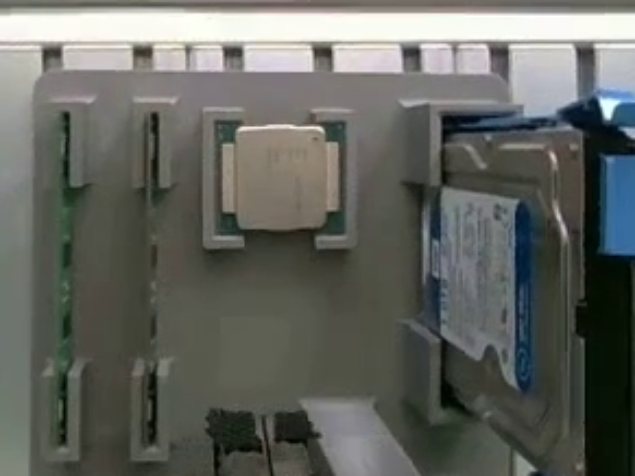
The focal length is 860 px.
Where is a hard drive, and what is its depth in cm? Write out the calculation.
Location: (548, 304)
Edge pixels: (540, 473), (549, 128)
Size in the image = sqrt((549 - 540)^2 + (473 - 128)^2) = 345 px
Physical size ≈ 10.1 cm
Distance from the camera = focal length * physical size / size in the image = 860 * 10.1 / 345 = 25.2 cm
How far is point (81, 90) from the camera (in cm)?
37.2
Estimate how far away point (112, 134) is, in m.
0.371
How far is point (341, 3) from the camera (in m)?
0.390
